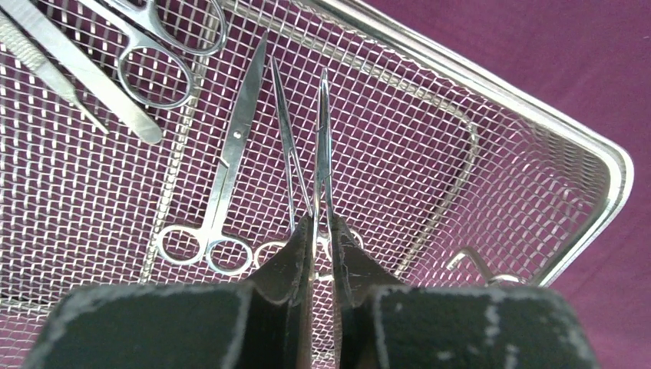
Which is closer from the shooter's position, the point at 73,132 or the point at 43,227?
the point at 73,132

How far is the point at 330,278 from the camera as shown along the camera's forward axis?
3.20 inches

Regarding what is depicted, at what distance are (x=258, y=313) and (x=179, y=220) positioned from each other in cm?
16.9

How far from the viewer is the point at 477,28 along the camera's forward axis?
0.154 metres

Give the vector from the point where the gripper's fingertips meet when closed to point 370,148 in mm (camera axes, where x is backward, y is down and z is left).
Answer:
(-27, -37, -25)

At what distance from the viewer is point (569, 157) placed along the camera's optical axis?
13.4cm

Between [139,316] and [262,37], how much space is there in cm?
13.5

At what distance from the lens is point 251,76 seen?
149 mm

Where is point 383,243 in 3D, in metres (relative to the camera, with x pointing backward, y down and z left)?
(-0.208, 0.036, -0.036)

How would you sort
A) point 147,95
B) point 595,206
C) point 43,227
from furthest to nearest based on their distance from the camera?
point 43,227 > point 147,95 > point 595,206

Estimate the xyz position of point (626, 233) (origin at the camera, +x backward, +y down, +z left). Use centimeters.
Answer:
(-22.9, 3.3, -21.0)

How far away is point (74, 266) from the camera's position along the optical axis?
0.192 metres

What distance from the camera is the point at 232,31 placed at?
0.142 metres

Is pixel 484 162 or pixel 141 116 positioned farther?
pixel 484 162

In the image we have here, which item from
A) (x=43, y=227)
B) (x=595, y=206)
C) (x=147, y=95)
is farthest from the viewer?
(x=43, y=227)

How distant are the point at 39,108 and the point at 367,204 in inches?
6.56

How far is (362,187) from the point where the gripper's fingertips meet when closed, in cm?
4.6

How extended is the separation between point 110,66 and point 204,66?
4.0 centimetres

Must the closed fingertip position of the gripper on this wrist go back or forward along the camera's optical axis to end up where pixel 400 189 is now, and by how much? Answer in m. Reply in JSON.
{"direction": "forward", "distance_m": 0.040}

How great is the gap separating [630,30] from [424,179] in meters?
0.122

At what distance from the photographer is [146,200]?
0.175 metres

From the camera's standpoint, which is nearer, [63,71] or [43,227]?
[63,71]

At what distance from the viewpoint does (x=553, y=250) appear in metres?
0.140

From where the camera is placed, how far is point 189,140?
0.536ft

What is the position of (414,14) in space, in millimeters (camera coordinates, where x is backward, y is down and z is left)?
(-148, -77, -39)

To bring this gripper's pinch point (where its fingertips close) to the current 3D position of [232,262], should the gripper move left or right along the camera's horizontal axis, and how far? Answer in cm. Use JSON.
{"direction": "left", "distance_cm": 5.6}

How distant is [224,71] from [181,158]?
0.049 meters
